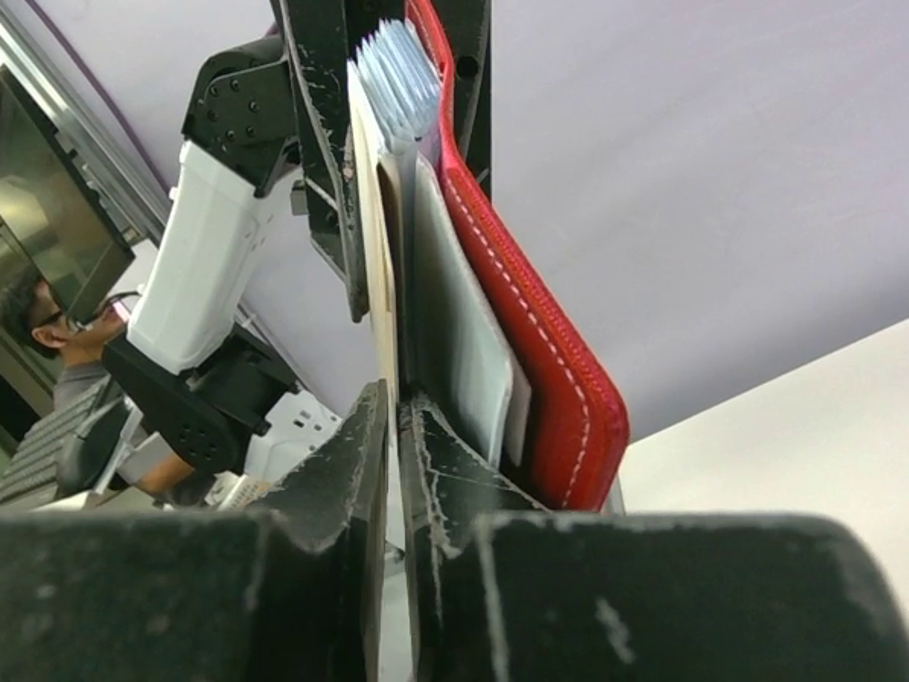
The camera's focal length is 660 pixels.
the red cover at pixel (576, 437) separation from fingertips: 6.3 cm
